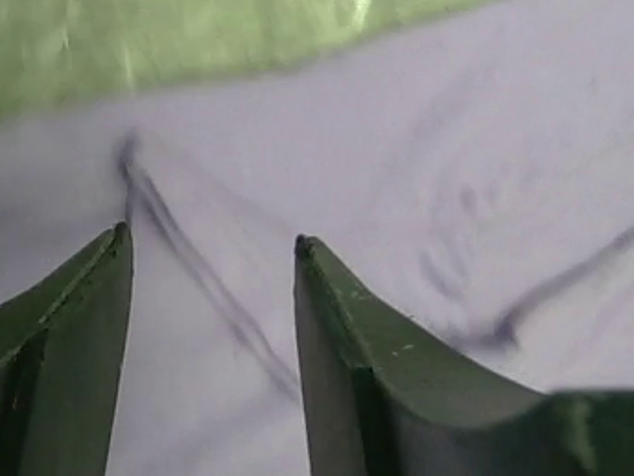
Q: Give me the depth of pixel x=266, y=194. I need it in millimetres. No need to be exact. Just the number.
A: 272
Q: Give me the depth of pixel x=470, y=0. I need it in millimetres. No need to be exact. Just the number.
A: 350
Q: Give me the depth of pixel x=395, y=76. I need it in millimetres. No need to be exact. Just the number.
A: 314
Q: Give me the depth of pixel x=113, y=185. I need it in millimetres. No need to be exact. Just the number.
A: 229
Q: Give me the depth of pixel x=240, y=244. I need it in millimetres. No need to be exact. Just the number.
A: 266
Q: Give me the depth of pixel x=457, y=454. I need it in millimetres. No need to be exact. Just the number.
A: 47
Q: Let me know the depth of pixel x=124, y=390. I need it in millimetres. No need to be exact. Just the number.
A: 238
